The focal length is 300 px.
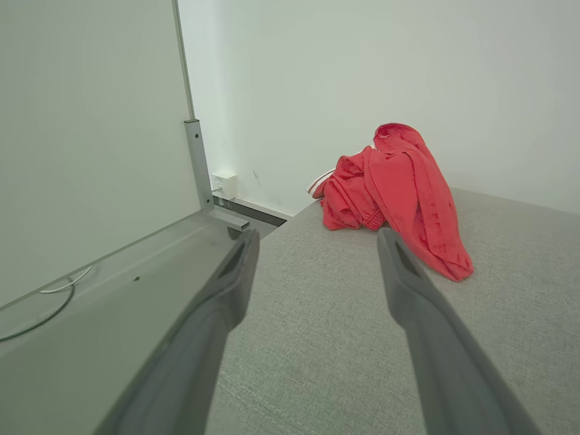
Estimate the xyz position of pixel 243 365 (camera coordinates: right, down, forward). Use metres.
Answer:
(-0.040, 0.126, 0.255)

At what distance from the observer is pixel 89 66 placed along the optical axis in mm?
658

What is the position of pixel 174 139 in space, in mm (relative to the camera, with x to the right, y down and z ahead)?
(-332, -225, 861)

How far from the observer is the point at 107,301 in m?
0.790

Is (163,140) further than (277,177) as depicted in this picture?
No

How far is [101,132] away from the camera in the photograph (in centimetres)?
72.0

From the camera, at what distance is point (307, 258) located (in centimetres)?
35.2

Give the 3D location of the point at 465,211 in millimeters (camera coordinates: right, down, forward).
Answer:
(257, -9, 411)

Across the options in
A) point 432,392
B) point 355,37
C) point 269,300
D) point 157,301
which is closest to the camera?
point 432,392

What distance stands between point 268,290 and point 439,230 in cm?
19.9

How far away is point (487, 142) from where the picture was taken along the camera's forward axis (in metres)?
0.585

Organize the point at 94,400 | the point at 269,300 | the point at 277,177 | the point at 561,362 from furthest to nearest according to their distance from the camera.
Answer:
the point at 277,177 > the point at 94,400 > the point at 269,300 > the point at 561,362

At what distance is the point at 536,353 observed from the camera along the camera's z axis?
21.7cm

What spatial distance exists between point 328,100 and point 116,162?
1.859ft

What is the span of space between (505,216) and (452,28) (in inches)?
16.17

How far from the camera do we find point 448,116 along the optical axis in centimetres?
61.1

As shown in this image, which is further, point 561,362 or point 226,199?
point 226,199

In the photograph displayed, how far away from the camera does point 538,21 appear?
0.465 metres

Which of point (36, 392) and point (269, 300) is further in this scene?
point (36, 392)

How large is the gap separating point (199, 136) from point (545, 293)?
87.2cm

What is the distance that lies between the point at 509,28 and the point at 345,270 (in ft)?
1.861

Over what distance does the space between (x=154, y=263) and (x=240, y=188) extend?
0.375m

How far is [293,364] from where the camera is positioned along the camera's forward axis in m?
0.246
